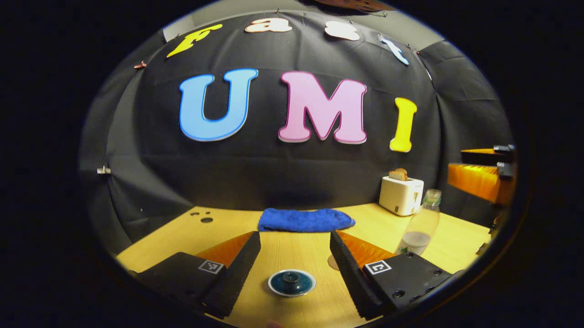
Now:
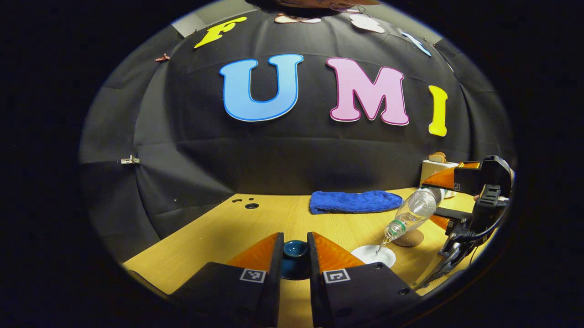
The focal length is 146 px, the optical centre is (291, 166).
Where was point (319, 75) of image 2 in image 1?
[273, 91]
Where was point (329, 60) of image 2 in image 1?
[284, 75]
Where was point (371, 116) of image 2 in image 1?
[322, 135]
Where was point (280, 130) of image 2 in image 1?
[229, 150]
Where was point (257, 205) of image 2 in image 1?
[212, 219]
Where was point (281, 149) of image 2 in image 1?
[230, 167]
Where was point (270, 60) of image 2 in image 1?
[225, 76]
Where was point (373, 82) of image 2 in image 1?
[329, 97]
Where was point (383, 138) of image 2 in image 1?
[335, 156]
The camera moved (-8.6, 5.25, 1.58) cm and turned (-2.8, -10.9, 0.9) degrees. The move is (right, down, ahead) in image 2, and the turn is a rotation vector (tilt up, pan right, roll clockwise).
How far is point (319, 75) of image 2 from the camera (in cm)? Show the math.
In image 1: (273, 91)
Lens distortion: too large to triangulate
Depth by eye ≈ 40.6 cm
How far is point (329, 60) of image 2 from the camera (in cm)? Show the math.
In image 1: (284, 75)
Lens distortion: too large to triangulate
Depth by eye ≈ 37.8 cm
